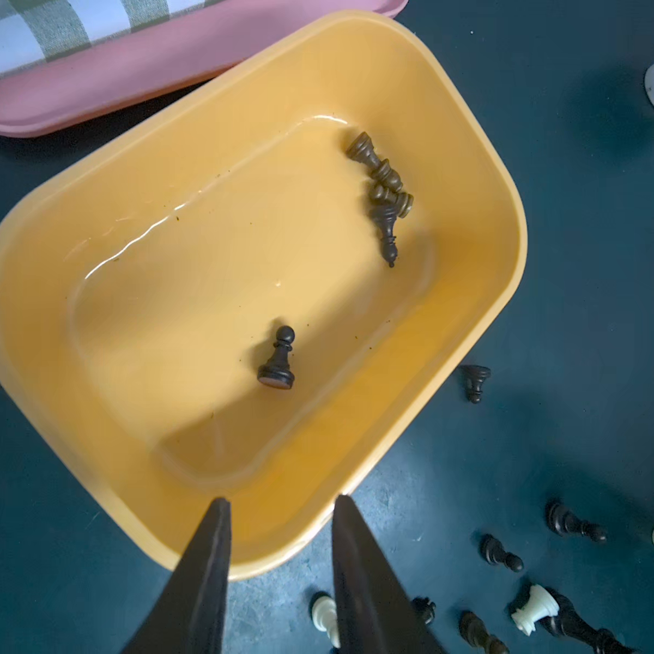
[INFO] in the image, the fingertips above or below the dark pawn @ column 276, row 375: Below
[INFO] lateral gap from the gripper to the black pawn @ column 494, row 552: Right 140 mm
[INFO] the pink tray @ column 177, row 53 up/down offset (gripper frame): Up 121 mm
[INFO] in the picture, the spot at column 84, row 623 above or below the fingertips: Below
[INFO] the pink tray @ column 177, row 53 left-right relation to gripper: Left
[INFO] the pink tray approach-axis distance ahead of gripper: 191 mm
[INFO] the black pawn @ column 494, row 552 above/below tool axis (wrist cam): Down 149 mm
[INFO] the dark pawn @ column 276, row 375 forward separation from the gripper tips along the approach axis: 107 mm
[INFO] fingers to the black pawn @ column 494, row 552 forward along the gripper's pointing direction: 87 mm
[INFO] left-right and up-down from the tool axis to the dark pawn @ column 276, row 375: Left 2 mm, then down 31 mm
